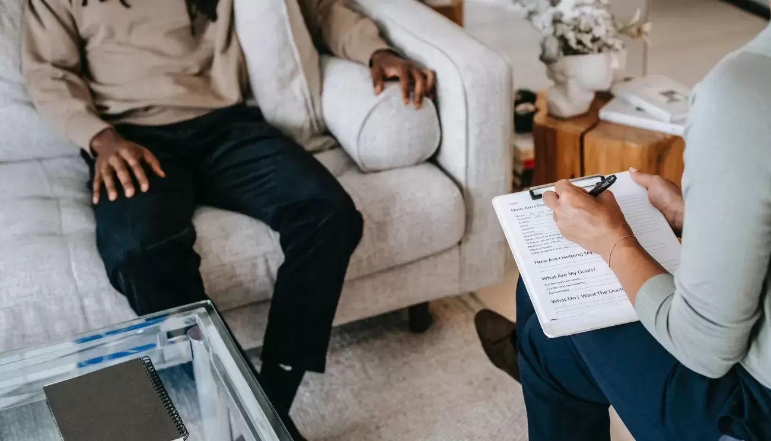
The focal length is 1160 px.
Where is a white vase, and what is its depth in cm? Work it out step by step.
Location: (581, 81)
Edge pixels: (548, 104), (625, 50)
Apparent size = sqrt((625 - 548)**2 + (104 - 50)**2) = 94 px
True size ~ 18.7 cm
Depth = focal length * true size / apparent size = 1160 * 18.7 / 94 = 230.8 cm
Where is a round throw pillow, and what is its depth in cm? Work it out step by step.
Location: (375, 119)
Edge pixels: (321, 75), (428, 158)
Apparent size = sqrt((428 - 321)**2 + (158 - 75)**2) = 135 px
True size ~ 24.7 cm
Depth = focal length * true size / apparent size = 1160 * 24.7 / 135 = 212.2 cm
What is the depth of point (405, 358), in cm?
220.9
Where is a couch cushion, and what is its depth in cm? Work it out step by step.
Location: (384, 243)
Edge pixels: (201, 266), (460, 199)
Apparent size = sqrt((460 - 201)**2 + (266 - 199)**2) = 268 px
True size ~ 47.3 cm
Depth = focal length * true size / apparent size = 1160 * 47.3 / 268 = 204.7 cm
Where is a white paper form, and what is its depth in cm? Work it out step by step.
Location: (575, 267)
Edge pixels: (518, 266), (678, 250)
Apparent size = sqrt((678 - 518)**2 + (266 - 250)**2) = 161 px
True size ~ 22.3 cm
Depth = focal length * true size / apparent size = 1160 * 22.3 / 161 = 160.7 cm
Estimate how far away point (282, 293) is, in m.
1.92
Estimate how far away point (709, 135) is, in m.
1.32
